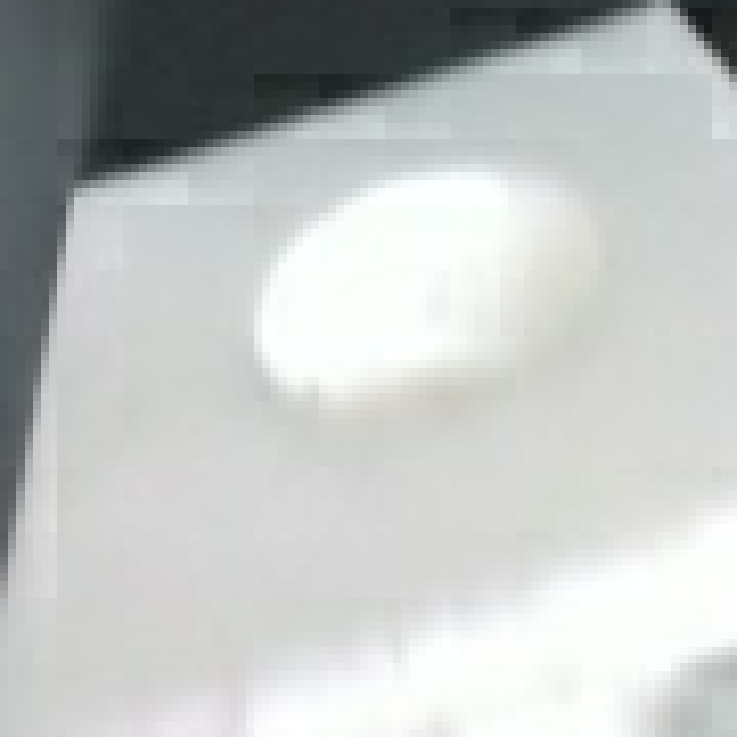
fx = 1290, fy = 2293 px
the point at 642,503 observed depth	2.8 in
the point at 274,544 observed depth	2.9 in
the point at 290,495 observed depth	3.0 in
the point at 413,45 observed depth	4.4 in
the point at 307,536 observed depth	2.9 in
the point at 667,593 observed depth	2.7 in
